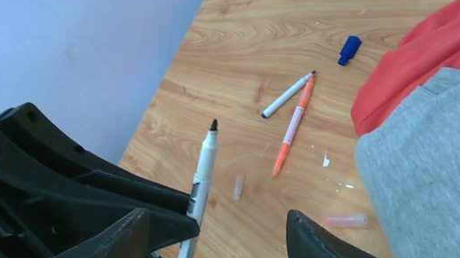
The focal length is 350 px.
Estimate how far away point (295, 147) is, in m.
0.409
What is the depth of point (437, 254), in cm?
23.8
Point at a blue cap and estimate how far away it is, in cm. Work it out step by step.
Pixel: (352, 43)
Edges: (341, 65), (357, 36)
Size in pixels = sqrt((357 - 341)**2 + (65 - 36)**2) = 33 px
Actual size ~ 3.5 cm
Distance = focal length * actual size / size in pixels = 350 * 3.5 / 33 = 37.1 cm
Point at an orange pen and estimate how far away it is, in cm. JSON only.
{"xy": [299, 109], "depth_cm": 41.6}
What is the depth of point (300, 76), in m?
0.445
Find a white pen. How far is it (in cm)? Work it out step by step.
Pixel: (299, 84)
Edges: (262, 117), (314, 71)
Size in pixels = sqrt((314 - 262)**2 + (117 - 71)**2) = 69 px
Actual size ~ 8.6 cm
Distance = focal length * actual size / size in pixels = 350 * 8.6 / 69 = 43.6 cm
